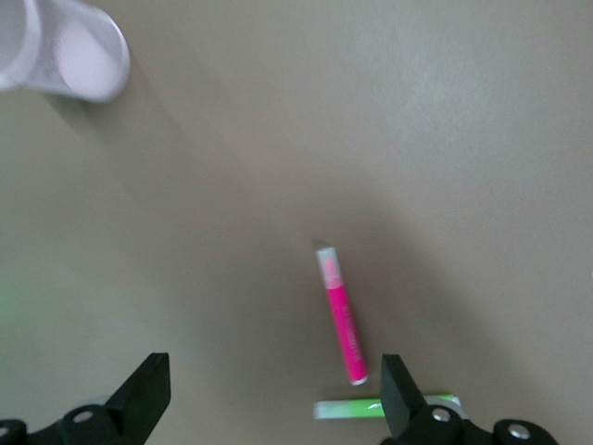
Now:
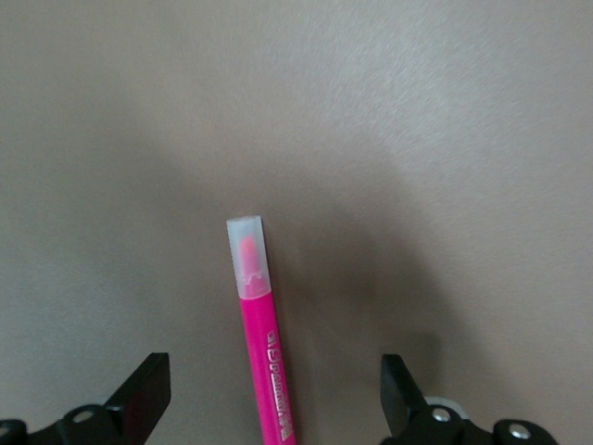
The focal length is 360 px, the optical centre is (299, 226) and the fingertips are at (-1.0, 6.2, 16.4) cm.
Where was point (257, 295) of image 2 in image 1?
[336, 286]
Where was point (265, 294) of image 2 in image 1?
[340, 286]
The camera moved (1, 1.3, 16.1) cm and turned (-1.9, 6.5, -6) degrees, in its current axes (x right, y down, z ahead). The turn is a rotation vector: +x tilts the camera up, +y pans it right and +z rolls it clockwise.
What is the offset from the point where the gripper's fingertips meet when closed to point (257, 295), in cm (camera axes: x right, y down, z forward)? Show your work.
Same point in image 1: (336, 286)
Lens distortion: small
With the camera's turn undone = (336, 286) rotated by (1.9, -6.5, 6) degrees = (289, 275)
Shift in x = 289 − 257 = 32 px
Pixels from centre = 289 − 299 = -10 px
Depth = (focal length × move right − pixels from centre × move ahead) / shift = (360 × 1 − (-10) × 16.1) / 32 = (360 − (-161)) / 32 = 521 / 32 = 16.3 cm
Right of the camera = (x − centre x) × depth / focal length = (257 − 299) × 16.3 / 360 = -1.9 cm
Down from the camera = (y − centre y) × depth / focal length = (295 − 226) × 16.3 / 360 = 3.1 cm
From the fingertips = (right, down, depth) − fingertips = (-1.9, 3.1, 16.3) − (-1.0, 6.2, 16.4) = (-0.9, -3.1, -0.1) cm
Between the fingers? no
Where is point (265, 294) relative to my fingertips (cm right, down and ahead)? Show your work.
Same point in image 1: (340, 286)
Lens distortion: small
With the camera's turn undone = (340, 286) rotated by (1.9, -6.5, 6) degrees = (293, 275)
Shift in x = 293 − 265 = 28 px
Pixels from centre = 293 − 299 = -6 px
Depth = (focal length × move right − pixels from centre × move ahead) / shift = (360 × 1 − (-6) × 16.1) / 28 = (360 − (-96.6)) / 28 = 456.6 / 28 = 16.3 cm
Right of the camera = (x − centre x) × depth / focal length = (265 − 299) × 16.3 / 360 = -1.5 cm
Down from the camera = (y − centre y) × depth / focal length = (294 − 226) × 16.3 / 360 = 3.1 cm
From the fingertips = (right, down, depth) − fingertips = (-1.5, 3.1, 16.3) − (-1.0, 6.2, 16.4) = (-0.5, -3.1, -0.1) cm
Between the fingers? no
